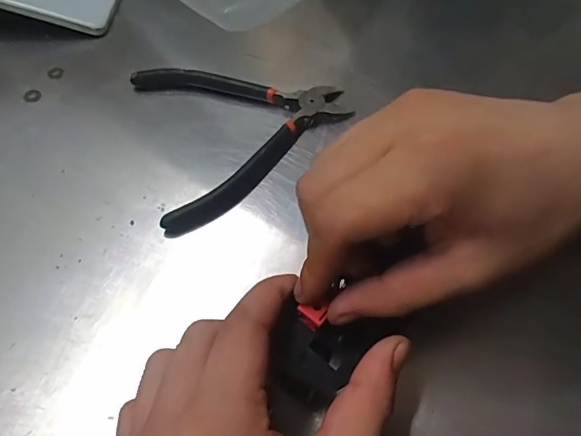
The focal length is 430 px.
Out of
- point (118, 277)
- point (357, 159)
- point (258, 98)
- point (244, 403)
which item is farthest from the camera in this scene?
point (258, 98)

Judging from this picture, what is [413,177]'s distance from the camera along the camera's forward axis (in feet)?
0.465

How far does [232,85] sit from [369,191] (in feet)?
0.622

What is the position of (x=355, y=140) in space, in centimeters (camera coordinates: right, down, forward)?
(2.5, -3.0, 16.6)

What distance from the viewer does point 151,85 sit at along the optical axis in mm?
308

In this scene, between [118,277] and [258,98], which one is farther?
[258,98]

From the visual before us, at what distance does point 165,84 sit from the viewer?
308mm

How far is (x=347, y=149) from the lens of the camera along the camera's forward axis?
166 millimetres

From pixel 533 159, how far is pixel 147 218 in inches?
7.96

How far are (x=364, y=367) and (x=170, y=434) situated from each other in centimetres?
7.6

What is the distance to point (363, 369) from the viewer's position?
16.9cm

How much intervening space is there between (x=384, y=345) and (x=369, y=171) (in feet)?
0.241

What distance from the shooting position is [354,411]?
159 mm

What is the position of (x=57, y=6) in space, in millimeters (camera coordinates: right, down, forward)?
(-181, -164, 337)

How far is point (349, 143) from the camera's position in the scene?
167mm

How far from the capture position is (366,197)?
145 mm

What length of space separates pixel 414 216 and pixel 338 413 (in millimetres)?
78

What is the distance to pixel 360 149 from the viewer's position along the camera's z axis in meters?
0.161

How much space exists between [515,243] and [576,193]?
0.027 meters

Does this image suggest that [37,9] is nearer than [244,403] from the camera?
No

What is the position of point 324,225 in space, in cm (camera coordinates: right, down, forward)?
(1.2, 0.3, 15.4)

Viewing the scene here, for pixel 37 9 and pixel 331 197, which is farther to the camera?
pixel 37 9

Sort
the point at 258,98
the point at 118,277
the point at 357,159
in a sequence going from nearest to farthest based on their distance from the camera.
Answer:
the point at 357,159, the point at 118,277, the point at 258,98
